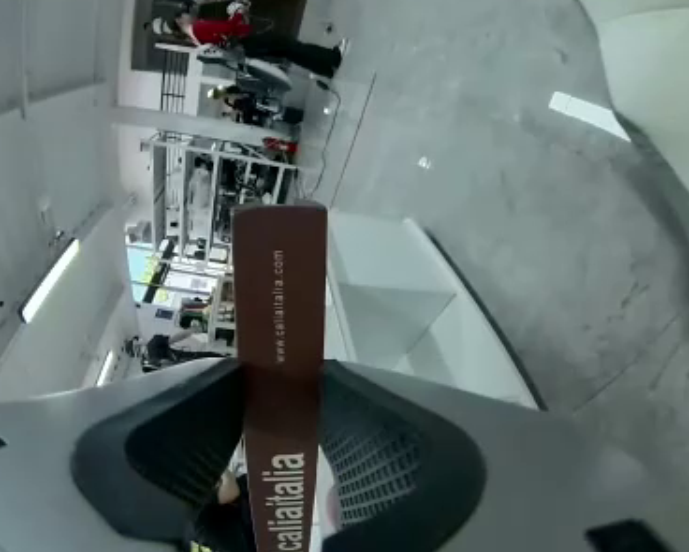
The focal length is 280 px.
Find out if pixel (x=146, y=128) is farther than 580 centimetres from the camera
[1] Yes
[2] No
2
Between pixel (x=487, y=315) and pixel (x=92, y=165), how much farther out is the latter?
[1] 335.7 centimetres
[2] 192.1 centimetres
2
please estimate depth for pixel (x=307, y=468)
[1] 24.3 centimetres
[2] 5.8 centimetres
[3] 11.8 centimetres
3
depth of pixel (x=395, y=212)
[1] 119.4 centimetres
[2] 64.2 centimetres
1
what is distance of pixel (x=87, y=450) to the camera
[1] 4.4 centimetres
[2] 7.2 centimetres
1
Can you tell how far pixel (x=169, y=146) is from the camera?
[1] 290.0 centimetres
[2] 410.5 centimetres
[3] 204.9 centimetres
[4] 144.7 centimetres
1
